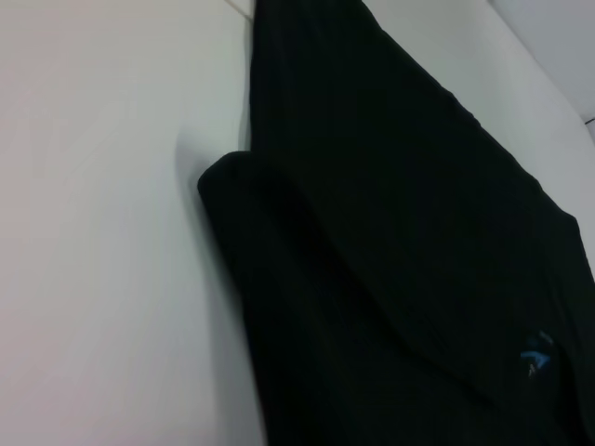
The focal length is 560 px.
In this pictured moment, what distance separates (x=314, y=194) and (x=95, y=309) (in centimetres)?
13.6

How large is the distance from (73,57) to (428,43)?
448mm

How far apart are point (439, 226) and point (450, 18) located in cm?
40.5

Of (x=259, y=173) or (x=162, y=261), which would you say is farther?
(x=259, y=173)

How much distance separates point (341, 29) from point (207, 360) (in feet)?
1.010

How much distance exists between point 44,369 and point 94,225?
54 millimetres

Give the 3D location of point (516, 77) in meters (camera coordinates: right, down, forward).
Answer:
(0.332, -0.219, 0.841)

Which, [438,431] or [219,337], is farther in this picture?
[438,431]

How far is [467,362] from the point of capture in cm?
33.8

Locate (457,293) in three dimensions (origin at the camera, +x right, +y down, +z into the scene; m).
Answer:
(0.111, 0.045, 0.379)

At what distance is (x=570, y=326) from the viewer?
0.508 metres

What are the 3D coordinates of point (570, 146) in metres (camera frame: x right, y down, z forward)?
(0.446, -0.128, 0.914)

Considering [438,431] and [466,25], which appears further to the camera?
[466,25]

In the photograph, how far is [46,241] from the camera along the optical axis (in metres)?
0.185

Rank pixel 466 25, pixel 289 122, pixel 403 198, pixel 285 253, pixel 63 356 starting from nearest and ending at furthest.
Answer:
1. pixel 63 356
2. pixel 285 253
3. pixel 289 122
4. pixel 403 198
5. pixel 466 25

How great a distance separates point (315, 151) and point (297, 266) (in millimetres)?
89

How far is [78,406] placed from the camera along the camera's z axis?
16.9 cm

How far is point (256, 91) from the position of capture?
0.314m

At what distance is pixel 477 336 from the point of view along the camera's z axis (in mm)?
363

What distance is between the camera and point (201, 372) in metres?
0.206

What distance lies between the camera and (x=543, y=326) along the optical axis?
0.463 meters

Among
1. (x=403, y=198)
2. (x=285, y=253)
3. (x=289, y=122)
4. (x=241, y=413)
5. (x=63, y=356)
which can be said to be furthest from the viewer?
(x=403, y=198)

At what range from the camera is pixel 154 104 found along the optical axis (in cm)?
25.1
